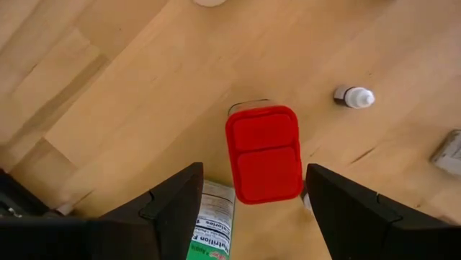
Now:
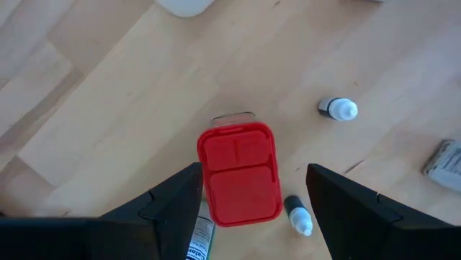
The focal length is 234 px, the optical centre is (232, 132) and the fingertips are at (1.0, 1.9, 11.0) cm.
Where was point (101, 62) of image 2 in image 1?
[126, 48]
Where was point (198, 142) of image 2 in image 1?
[227, 123]
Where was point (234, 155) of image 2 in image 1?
[261, 137]
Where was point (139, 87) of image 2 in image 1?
[162, 73]
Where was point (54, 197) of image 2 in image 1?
[78, 178]
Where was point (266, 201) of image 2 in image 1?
[289, 180]
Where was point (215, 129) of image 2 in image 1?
[244, 112]
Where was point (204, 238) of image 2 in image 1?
[227, 215]
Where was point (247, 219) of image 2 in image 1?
[270, 197]
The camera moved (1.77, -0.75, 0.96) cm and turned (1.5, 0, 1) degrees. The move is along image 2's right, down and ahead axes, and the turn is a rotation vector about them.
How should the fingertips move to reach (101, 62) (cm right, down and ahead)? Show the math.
Match in image 1: (126, 48)
Lens distortion: small
With the camera's turn undone = (126, 48) rotated by (-1.5, 0, -1) degrees = (126, 57)
Shift in x = 126 − 101 = 25 px
Pixels from centre = 126 − 232 = -106 px
Depth = (focal length × move right − pixels from centre × move ahead) ÷ shift = (234 × 1.77 − (-106) × 0.96) ÷ 25 = (414.18 − (-101.76)) ÷ 25 = 515.94 ÷ 25 = 20.6 cm
Right of the camera ≈ -11.7 cm
Down from the camera ≈ -6.2 cm
Offset = (right, down, depth) − fingertips = (-11.7, -6.2, 20.6) − (1.0, 1.9, 11.0) = (-12.7, -8.1, 9.6) cm
Between the fingers? no
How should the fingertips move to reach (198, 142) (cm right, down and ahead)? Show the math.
Match in image 1: (227, 123)
Lens distortion: small
With the camera's turn undone = (227, 123) rotated by (-1.5, 0, -1) degrees = (227, 129)
Shift in x = 227 − 198 = 29 px
Pixels from centre = 227 − 232 = -5 px
Depth = (focal length × move right − pixels from centre × move ahead) ÷ shift = (234 × 1.77 − (-5) × 0.96) ÷ 29 = (414.18 − (-4.8)) ÷ 29 = 418.98 ÷ 29 = 14.4 cm
Right of the camera = (x − centre x) × depth ÷ focal length = (198 − 232) × 14.4 ÷ 234 = -2.1 cm
Down from the camera = (y − centre y) × depth ÷ focal length = (142 − 132) × 14.4 ÷ 234 = 0.6 cm
Offset = (right, down, depth) − fingertips = (-2.1, 0.6, 14.4) − (1.0, 1.9, 11.0) = (-3.1, -1.3, 3.4) cm
Between the fingers? no
